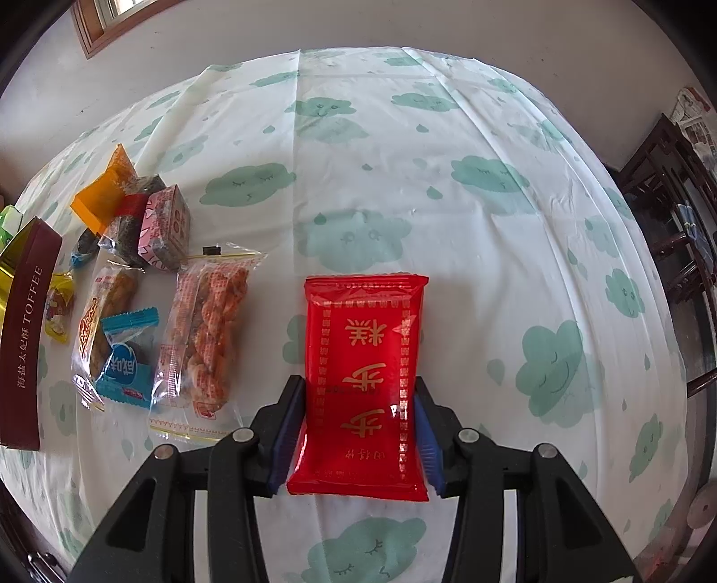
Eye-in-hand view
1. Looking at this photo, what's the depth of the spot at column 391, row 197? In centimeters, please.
16.7 cm
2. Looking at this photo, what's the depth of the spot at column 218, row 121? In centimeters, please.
21.1 cm
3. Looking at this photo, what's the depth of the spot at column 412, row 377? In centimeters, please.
10.9 cm
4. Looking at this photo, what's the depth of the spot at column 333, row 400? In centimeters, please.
11.0 cm
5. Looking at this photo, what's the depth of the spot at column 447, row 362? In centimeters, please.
13.1 cm
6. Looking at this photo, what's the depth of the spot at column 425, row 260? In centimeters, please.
15.1 cm
